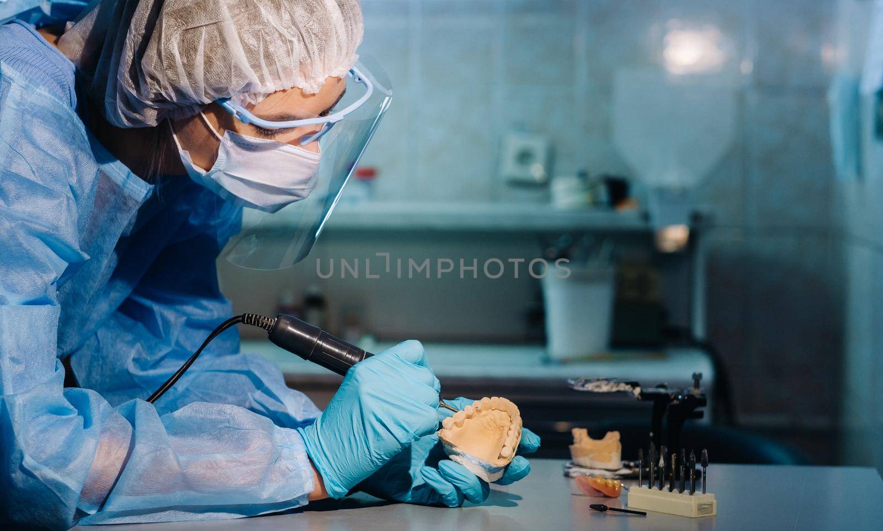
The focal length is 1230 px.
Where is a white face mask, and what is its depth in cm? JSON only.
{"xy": [255, 170], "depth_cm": 102.4}
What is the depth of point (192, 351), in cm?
114.5
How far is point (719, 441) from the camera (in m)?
1.481
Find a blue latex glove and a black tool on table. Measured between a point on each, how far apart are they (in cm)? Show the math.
Blue latex glove: at (441, 472), depth ≈ 96.7 cm
Black tool on table: at (660, 401), depth ≈ 105.7 cm
Offset in the image plane ≈ 19.4 cm
Depth offset = 105.7 − 96.7 = 9.0 cm
Straight-line distance = √(offset in the image plane² + depth offset²) = √(19.4² + 9.0²) = 21.4 cm
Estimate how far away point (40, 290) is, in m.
0.912
